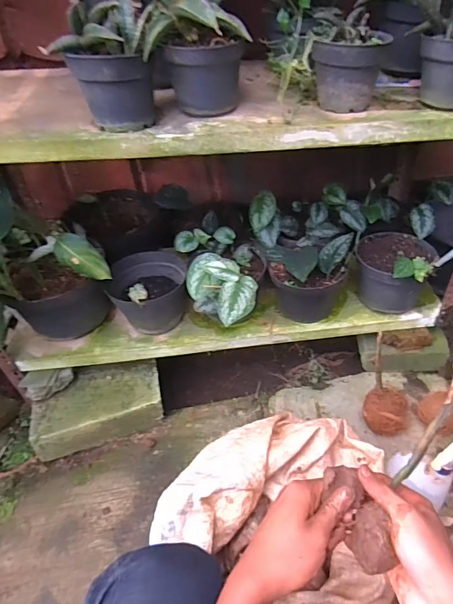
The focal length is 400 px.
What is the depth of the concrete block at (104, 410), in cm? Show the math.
Opposite edges: (29, 427), (160, 385)
Physical span ≈ 31.0 cm
Apparent span = sqrt((160 - 29)^2 + (427 - 385)^2) = 138 px
Distance = focal length * physical span / apparent span = 400 * 31.0 / 138 = 89.9 cm
